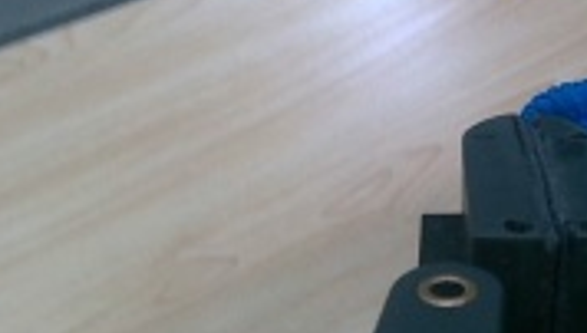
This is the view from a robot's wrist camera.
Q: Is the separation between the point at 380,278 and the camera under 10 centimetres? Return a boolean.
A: false
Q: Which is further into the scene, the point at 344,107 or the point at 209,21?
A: the point at 209,21
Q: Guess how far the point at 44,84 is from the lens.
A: approximately 37 centimetres
